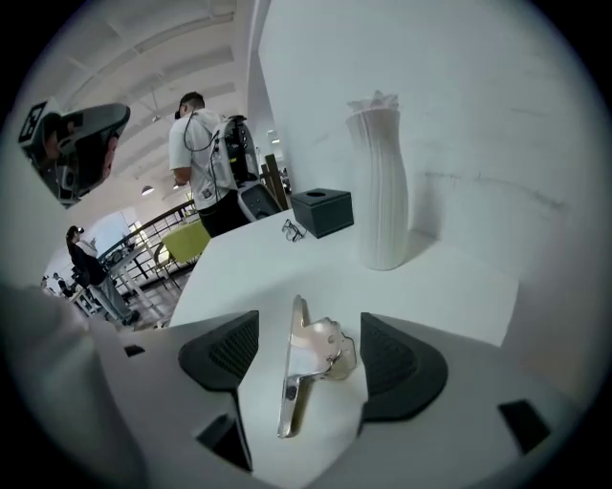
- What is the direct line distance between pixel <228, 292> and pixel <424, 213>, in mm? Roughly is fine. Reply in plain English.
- About 464 mm, straight-line.
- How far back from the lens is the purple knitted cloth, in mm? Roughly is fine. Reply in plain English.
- I don't see any purple knitted cloth in this image.
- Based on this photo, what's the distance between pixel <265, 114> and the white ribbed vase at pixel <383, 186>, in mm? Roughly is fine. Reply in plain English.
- Straight line: 3405 mm.
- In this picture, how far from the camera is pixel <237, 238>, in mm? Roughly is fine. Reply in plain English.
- Somewhere near 535 mm.
